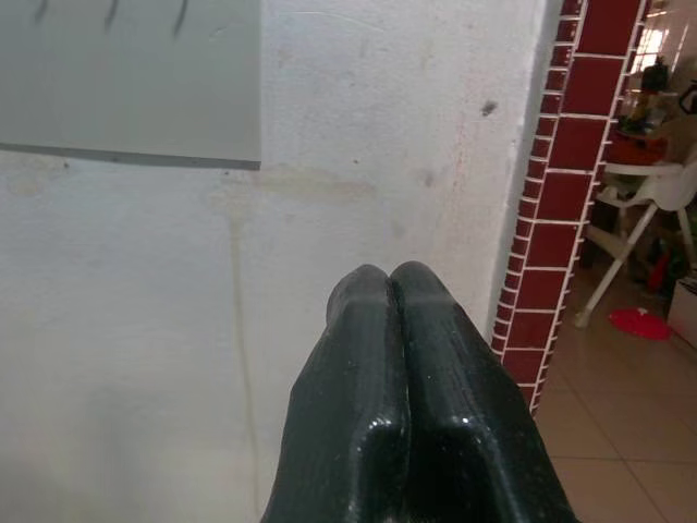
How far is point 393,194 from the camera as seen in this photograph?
0.442m

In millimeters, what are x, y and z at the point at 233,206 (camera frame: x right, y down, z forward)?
(-116, -50, 445)

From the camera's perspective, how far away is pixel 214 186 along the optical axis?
437mm

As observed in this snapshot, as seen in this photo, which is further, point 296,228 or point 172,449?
point 172,449

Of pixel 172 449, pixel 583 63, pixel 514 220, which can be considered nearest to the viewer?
pixel 583 63

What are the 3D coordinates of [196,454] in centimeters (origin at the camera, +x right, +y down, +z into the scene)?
(-19.5, 25.5, 56.4)

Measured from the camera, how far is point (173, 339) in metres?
0.501

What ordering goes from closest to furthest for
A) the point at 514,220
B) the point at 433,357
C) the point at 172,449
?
the point at 433,357 → the point at 514,220 → the point at 172,449

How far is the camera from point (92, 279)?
1.553ft

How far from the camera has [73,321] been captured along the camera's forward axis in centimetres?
49.3

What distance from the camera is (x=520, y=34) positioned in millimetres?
391

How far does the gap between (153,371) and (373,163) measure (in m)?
0.350

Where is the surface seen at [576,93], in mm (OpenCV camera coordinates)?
(193, -138, 373)

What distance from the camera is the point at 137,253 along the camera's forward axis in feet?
1.517

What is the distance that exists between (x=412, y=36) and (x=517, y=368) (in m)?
0.353

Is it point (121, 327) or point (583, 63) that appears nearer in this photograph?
point (583, 63)

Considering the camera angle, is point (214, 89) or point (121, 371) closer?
point (214, 89)

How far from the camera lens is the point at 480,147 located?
426 millimetres

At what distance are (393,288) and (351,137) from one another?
0.355 m

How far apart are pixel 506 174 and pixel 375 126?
139 mm

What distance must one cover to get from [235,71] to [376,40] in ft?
0.423

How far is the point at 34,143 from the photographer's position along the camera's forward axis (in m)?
0.419

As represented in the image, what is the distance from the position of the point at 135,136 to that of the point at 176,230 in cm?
9.7
